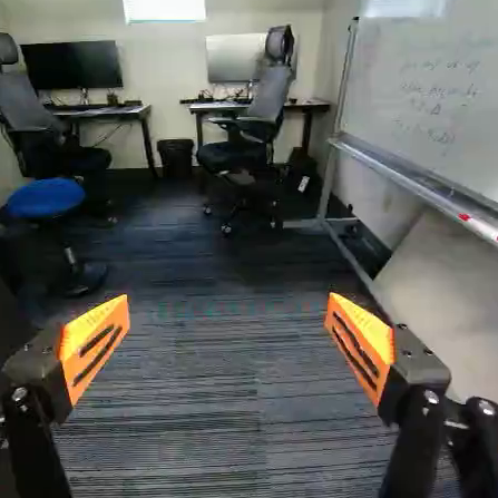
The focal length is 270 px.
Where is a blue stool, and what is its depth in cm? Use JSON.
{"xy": [41, 202], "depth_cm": 117.7}
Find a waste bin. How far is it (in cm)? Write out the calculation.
Position in the image: (175, 152)
Opposite edges: (175, 138), (175, 178)
Apparent size = 178 - 138 = 40 px
Actual size ≈ 41.5 cm
Distance from the camera = focal length × actual size / apparent size = 270 × 41.5 / 40 = 280.1 cm
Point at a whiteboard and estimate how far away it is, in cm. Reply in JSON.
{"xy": [458, 77], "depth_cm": 77.5}
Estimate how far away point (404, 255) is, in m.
1.238
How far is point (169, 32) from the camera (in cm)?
242.6
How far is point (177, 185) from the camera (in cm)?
279.4
